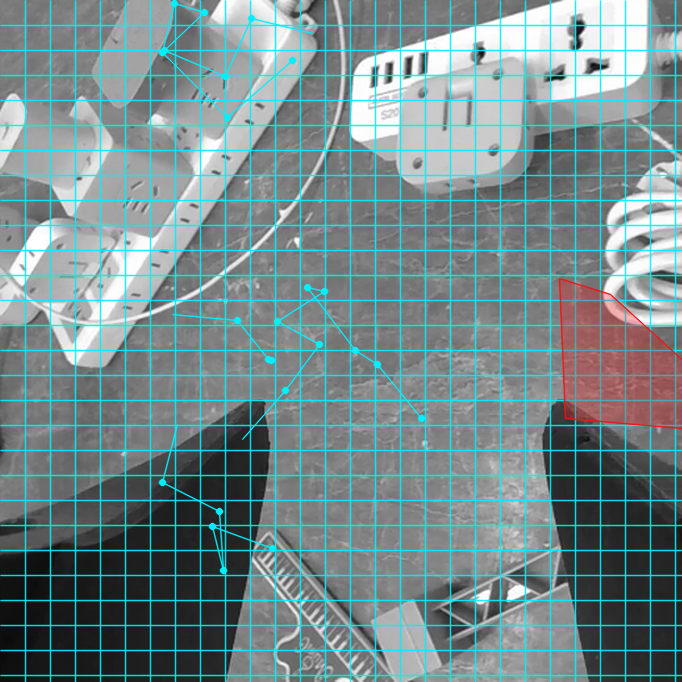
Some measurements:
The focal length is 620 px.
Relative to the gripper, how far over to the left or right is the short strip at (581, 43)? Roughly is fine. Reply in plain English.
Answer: 8 cm right.
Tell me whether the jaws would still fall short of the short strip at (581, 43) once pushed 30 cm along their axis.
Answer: no
